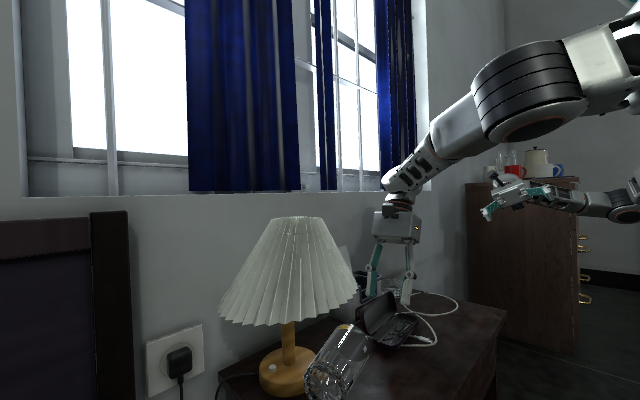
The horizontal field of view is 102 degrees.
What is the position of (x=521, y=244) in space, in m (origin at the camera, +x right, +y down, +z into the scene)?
(0.991, 0.219, 1.281)

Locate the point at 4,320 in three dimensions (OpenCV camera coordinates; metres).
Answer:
(-0.331, 0.126, 0.273)

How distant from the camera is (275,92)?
583 mm

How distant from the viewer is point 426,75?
1.154 metres

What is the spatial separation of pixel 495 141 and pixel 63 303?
1.866ft

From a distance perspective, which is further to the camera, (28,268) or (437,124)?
(437,124)

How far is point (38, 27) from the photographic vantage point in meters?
0.394

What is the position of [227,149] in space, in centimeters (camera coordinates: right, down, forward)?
(-18.4, -10.1, 51.9)

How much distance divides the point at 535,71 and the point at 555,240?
4.210ft

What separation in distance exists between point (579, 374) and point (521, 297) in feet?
1.079

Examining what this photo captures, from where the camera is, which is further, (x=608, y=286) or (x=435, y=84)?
(x=608, y=286)

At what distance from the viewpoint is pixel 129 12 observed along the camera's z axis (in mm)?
496

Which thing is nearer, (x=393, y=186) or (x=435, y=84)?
(x=393, y=186)

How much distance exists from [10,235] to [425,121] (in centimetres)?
125.6

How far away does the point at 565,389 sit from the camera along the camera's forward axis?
0.975m

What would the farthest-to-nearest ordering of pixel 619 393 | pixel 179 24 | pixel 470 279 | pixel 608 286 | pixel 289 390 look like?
pixel 608 286 → pixel 470 279 → pixel 619 393 → pixel 179 24 → pixel 289 390

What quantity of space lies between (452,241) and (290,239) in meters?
1.191

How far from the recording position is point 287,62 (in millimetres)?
624

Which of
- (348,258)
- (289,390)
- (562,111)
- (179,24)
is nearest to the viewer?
(562,111)

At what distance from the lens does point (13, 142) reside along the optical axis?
12.15 inches

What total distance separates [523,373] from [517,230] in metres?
0.620

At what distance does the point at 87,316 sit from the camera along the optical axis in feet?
1.046

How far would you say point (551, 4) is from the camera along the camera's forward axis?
6.963 feet
